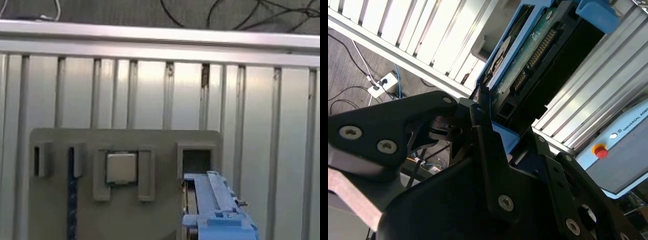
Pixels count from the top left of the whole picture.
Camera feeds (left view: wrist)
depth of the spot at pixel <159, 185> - 451 millimetres
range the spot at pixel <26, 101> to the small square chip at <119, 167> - 130 millimetres
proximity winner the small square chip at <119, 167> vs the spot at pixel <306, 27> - the small square chip at <119, 167>
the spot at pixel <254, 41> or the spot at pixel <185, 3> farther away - the spot at pixel <185, 3>
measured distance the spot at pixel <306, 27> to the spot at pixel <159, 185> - 1016 millimetres
